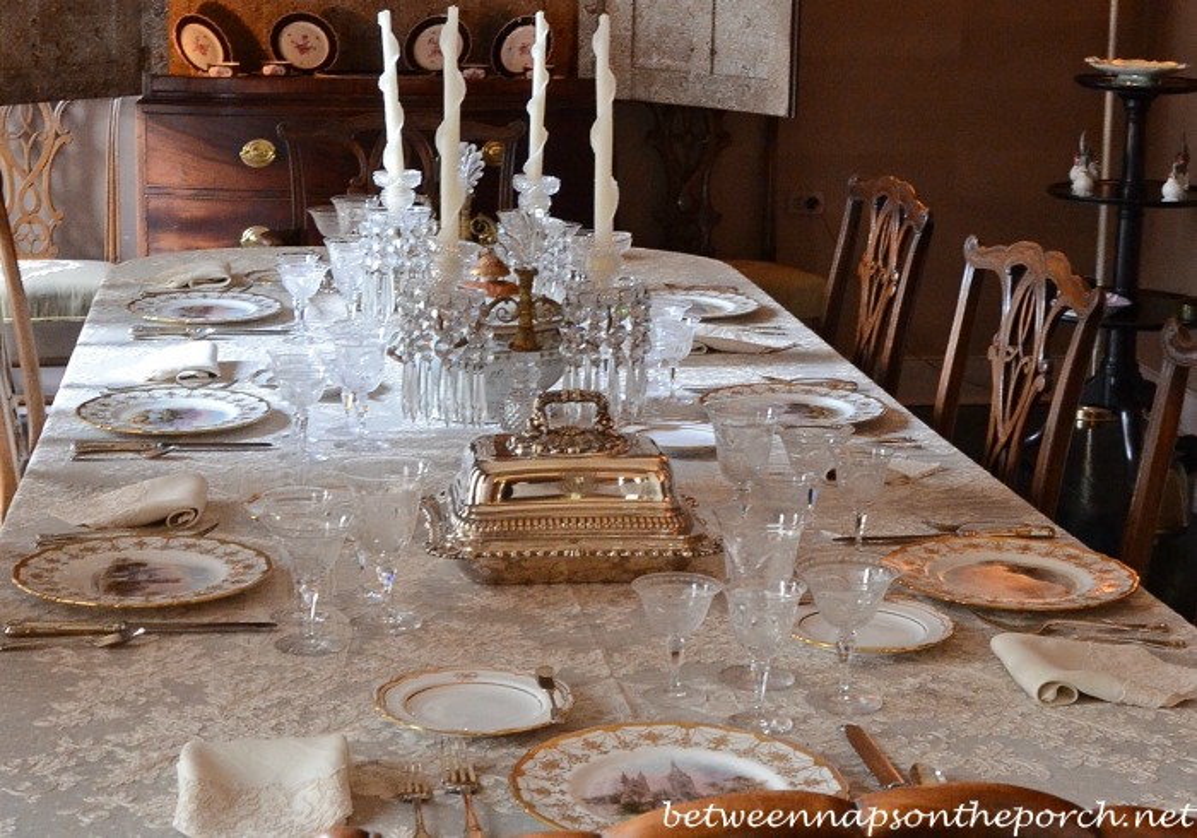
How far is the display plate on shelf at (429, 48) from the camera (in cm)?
535.5
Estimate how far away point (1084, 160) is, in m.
4.707
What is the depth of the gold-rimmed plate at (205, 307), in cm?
301.4
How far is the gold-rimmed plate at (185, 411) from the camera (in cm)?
232.6
